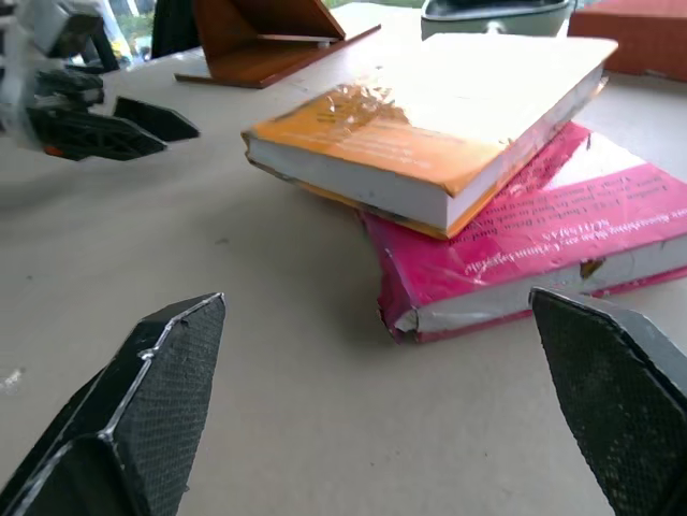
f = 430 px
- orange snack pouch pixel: No orange snack pouch in view.
